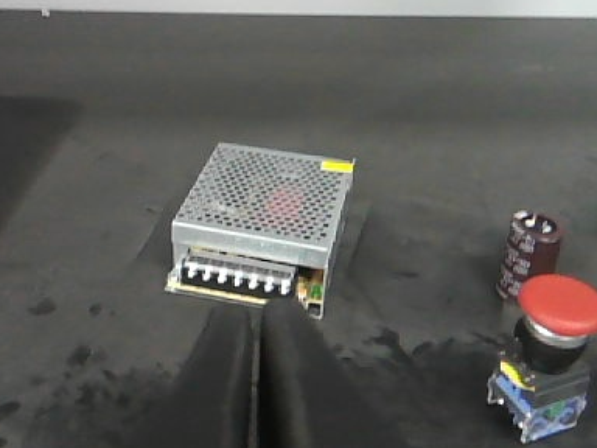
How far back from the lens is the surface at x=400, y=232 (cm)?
53.6

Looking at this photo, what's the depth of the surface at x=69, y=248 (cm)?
49.6

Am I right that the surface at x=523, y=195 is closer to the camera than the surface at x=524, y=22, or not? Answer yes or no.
yes

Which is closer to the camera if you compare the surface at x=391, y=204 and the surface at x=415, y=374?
surface at x=415, y=374

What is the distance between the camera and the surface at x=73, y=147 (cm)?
60.8

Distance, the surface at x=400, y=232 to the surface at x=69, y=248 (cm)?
22.4

